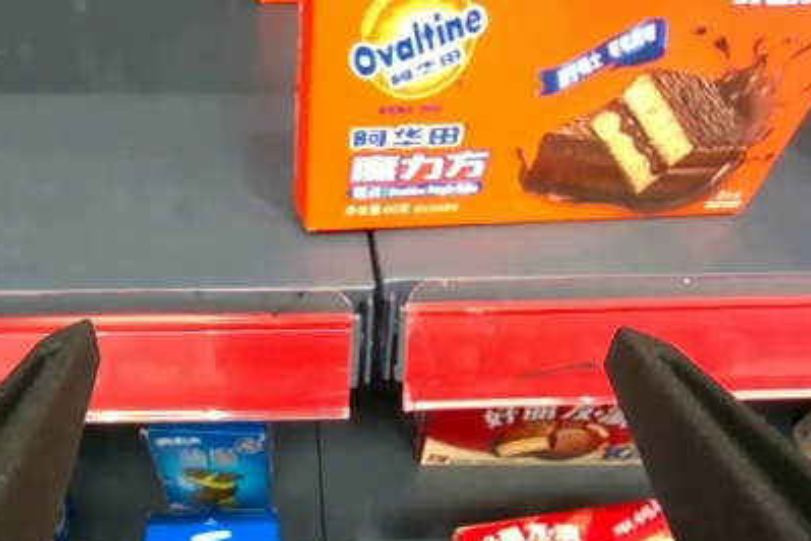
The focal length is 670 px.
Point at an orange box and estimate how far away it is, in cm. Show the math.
Position in the image: (578, 102)
Edge pixels: (299, 115), (805, 115)
Size in the image = 805 - 299 = 506 px
Physical size: about 17.5 cm
Depth = focal length * physical size / size in the image = 670 * 17.5 / 506 = 23.2 cm
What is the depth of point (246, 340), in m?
0.234
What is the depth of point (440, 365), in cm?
24.1
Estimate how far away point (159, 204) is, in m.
0.263
